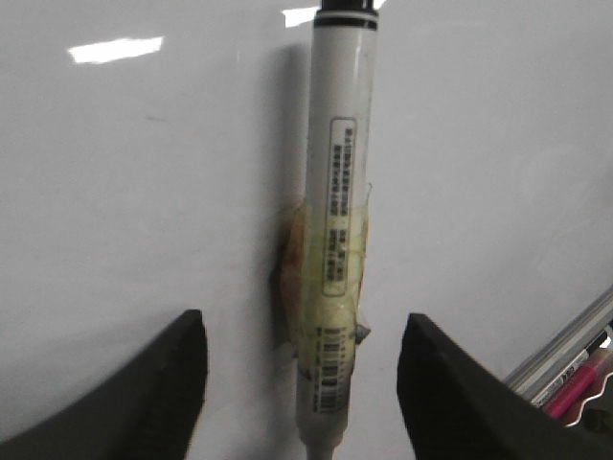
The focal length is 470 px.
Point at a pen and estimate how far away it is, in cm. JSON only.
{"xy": [346, 23], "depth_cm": 9.6}
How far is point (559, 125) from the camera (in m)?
0.209
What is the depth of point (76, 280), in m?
0.108
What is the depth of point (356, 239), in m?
0.108
